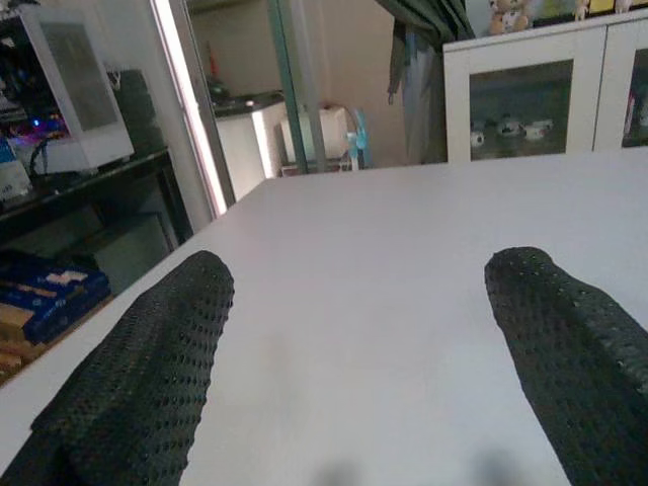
What's the distance from my viewpoint to the spot at pixel [565, 106]? Measure in inches. Leave out the unit.
39.4
What's the z-distance of the spot at pixel [16, 320] from the camera? Measure in inches. Leave out the unit.
36.6
Less than 30 in from the camera: is that where the spot at pixel [530, 116] is? Answer yes or no.
No.
Nearer to camera: the spot at pixel [566, 45], or the spot at pixel [76, 61]?
spot at pixel [566, 45]
which one closer to camera, the spot at pixel [631, 134] or the spot at pixel [331, 420]?
spot at pixel [331, 420]
I'm wondering how far the spot at pixel [566, 45] is from the spot at pixel [530, 116]. Measure in inches. Leave out the unit.
7.0
